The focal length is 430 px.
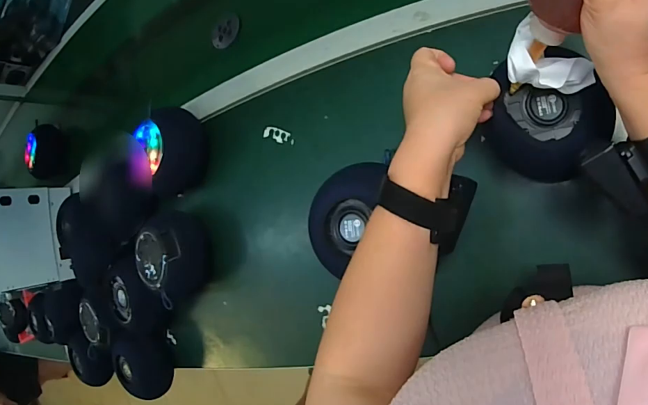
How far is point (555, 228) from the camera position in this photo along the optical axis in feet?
1.381

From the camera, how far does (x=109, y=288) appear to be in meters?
0.699

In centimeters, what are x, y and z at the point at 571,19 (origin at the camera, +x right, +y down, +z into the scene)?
(16.1, -13.2, 24.0)

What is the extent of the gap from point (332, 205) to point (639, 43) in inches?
13.03

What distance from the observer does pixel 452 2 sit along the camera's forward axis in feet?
1.509

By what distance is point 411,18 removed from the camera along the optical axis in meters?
0.490

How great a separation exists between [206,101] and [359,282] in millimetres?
467

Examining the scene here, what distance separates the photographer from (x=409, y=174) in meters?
0.314

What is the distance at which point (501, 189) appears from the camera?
0.461m

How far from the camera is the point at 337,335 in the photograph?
310 mm

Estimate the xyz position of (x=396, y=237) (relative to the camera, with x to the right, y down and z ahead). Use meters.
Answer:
(0.053, 0.026, 0.308)

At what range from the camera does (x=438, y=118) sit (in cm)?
31.5

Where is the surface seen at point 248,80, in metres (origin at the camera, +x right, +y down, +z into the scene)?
(-0.122, -0.178, 0.625)

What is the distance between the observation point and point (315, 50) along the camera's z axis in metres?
0.562
